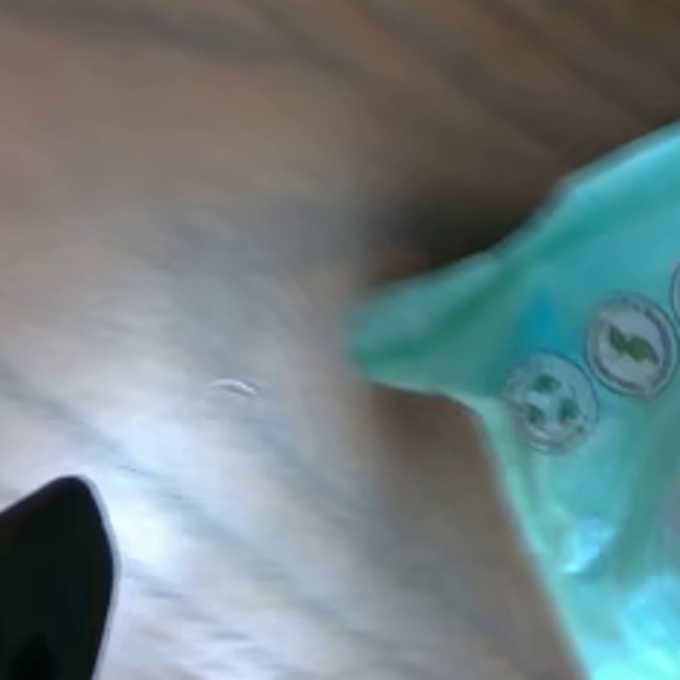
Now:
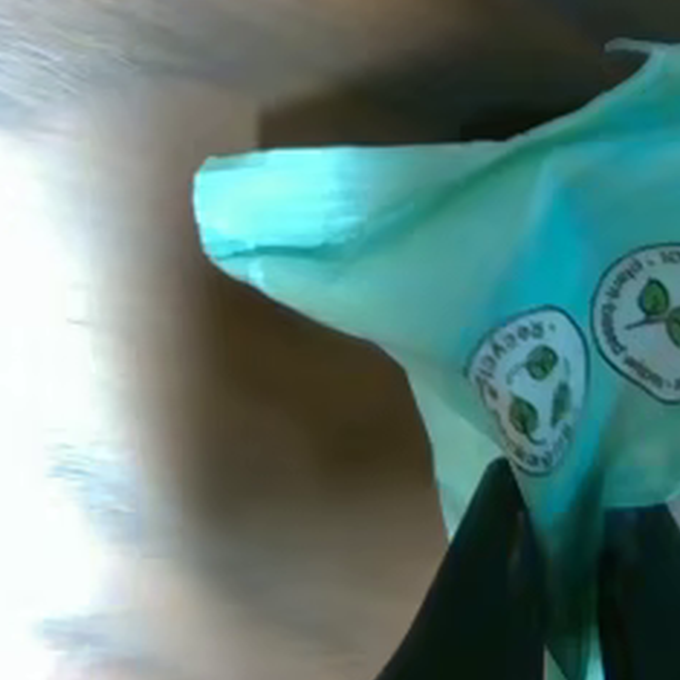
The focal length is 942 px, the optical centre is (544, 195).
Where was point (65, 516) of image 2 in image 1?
[300, 525]
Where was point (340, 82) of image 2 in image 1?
[465, 233]
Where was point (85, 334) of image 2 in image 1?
[315, 399]
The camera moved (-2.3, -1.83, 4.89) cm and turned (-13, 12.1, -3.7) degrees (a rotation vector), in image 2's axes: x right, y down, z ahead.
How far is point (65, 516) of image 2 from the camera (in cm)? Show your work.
In image 1: (300, 525)
Lens distortion: small
Without the rotation = (300, 525) rotated by (13, -12.1, 3.7) degrees = (75, 292)
Parallax in y = 292 - 516 = -224 px
Pixels from centre = 292 - 195 = 97 px
Depth = (focal length · move down - pixels from centre · move ahead) / parallax = (942 · (-1.83) - 97 · 4.89) / (-224) = (-1723.86 - 474.33) / (-224) = -2198.19 / (-224) = 9.8 cm
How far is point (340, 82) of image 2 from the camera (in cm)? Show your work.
In image 1: (465, 233)
Lens distortion: small
Without the rotation = (465, 233) rotated by (13, -12.1, 3.7) degrees = (259, 1)
Parallax in x = 259 - 340 = -81 px
Pixels from centre = 259 - 544 = -285 px
Depth = (focal length · move right - pixels from centre · move ahead) / parallax = (942 · (-2.3) - (-285) · 4.89) / (-81) = (-2166.6 - (-1393.65)) / (-81) = -772.95 / (-81) = 9.5 cm
